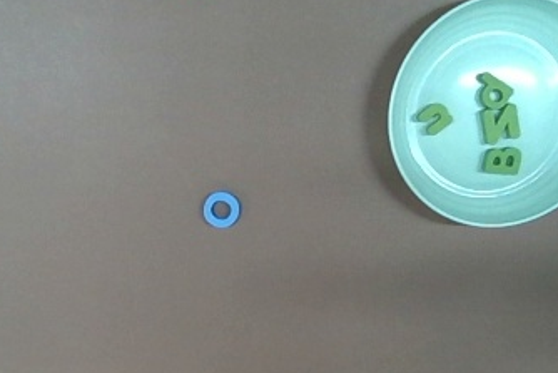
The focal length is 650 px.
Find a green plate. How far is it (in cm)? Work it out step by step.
Position in the image: (503, 97)
Edge pixels: (449, 216), (557, 0)
Size in the image = √((557 - 449)² + (216 - 0)²) = 241 px
Actual size ≈ 19.8 cm
Depth = focal length × actual size / size in the image = 650 × 19.8 / 241 = 53.4 cm
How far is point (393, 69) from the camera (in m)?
0.571
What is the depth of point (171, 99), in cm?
57.9
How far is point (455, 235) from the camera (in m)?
0.604
